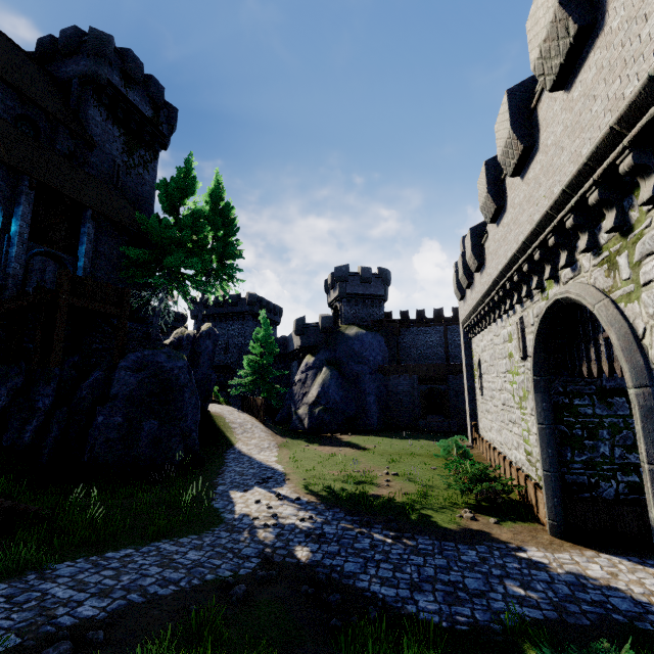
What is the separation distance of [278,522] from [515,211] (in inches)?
488

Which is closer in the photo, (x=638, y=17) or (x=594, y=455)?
(x=638, y=17)

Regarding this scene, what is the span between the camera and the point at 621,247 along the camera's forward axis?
5.96 m

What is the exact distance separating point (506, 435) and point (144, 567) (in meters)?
14.2

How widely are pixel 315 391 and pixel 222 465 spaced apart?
44.7 feet

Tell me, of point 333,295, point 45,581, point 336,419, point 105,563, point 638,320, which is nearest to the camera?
point 638,320

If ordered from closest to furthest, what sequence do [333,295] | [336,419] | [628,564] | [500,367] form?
[628,564] → [500,367] → [336,419] → [333,295]

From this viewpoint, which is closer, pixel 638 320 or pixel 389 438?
pixel 638 320

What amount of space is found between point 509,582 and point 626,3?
1074 centimetres

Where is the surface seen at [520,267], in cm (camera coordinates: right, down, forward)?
(614, -190, 1038)

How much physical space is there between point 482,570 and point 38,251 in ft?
69.0

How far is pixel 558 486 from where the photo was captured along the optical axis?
31.2 feet

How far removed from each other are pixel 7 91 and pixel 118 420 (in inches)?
724

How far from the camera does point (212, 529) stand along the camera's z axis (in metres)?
10.1

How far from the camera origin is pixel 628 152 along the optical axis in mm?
5055

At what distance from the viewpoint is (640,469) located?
30.4 feet

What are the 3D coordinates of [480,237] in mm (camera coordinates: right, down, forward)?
(7106, -4131, 15109)

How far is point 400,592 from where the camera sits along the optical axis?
277 inches

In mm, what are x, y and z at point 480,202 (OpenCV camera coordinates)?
(5838, -4713, 12414)

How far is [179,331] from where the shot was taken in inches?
907

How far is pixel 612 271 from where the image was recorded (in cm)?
627

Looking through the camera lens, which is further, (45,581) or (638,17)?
(45,581)

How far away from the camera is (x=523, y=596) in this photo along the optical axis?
6.87m
